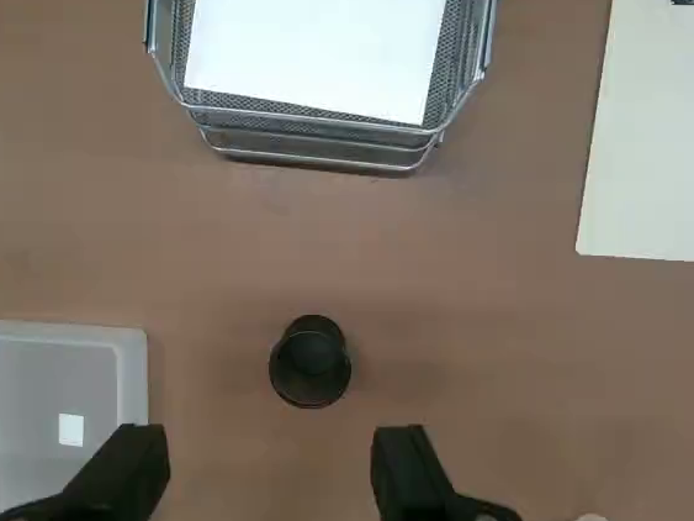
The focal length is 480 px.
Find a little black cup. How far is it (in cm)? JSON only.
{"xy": [310, 361], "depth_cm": 60.7}
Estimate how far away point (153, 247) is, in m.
0.61
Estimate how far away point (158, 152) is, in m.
0.59
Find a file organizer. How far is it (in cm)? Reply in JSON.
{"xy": [312, 138], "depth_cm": 47.1}
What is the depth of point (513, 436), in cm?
61.3
